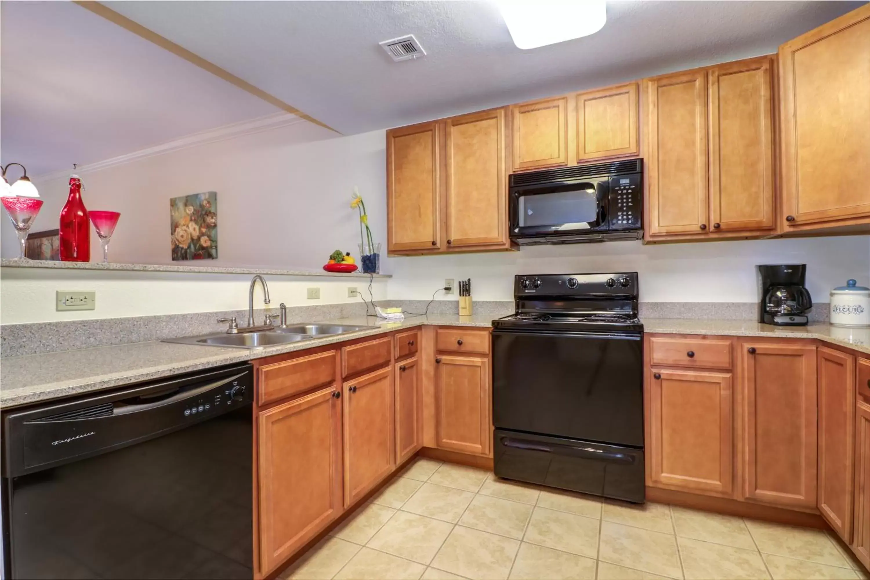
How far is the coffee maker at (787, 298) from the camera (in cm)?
205.1
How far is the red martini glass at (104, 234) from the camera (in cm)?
160.4
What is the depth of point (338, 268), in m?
2.750
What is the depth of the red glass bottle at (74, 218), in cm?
150.0
